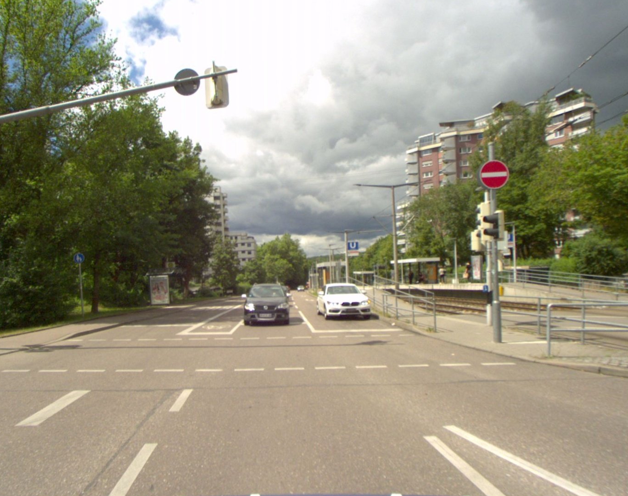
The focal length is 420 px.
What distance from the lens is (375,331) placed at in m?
13.2

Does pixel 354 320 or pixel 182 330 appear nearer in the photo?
pixel 182 330

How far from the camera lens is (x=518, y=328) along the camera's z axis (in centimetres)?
1320

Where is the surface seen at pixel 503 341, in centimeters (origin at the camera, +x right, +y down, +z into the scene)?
(439, 227, 1059)

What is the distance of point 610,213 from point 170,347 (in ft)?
106

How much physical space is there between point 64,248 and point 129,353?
12.1 meters

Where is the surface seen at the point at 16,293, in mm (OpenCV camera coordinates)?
(-11637, 1717, 14661)

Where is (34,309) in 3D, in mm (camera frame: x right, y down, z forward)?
(-11071, 2398, 14852)

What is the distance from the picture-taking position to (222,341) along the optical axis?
443 inches

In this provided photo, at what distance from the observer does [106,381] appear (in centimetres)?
657

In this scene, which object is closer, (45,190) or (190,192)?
(45,190)

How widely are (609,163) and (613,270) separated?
10.1 m

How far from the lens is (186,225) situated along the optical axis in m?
32.5

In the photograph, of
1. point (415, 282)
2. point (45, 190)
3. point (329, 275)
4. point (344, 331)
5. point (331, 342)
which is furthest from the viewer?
point (415, 282)

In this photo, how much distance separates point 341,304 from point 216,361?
8488 mm

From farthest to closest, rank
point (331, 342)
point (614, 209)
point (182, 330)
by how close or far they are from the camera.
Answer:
point (614, 209) > point (182, 330) > point (331, 342)

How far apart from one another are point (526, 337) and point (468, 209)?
197 feet

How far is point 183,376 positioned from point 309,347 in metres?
3.86

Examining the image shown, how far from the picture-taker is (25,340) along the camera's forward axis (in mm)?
11292

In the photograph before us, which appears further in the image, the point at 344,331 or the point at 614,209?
the point at 614,209

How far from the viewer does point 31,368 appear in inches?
295

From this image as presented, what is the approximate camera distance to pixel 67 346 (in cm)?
1020

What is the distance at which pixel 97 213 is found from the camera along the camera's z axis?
19.1 meters
